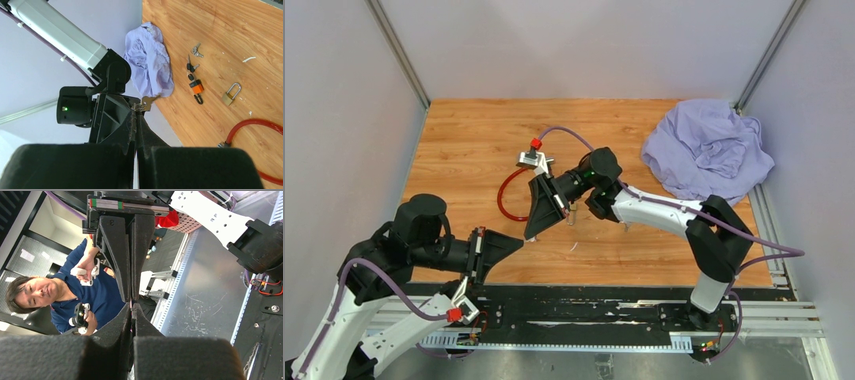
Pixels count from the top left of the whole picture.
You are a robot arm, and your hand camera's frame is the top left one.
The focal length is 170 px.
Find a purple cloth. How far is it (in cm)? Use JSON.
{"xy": [147, 59], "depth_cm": 76.4}
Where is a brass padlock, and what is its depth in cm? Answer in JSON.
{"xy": [230, 94], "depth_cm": 46.2}
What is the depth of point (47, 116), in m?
0.998
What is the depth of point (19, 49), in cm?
75.3
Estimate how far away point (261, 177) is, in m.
0.448
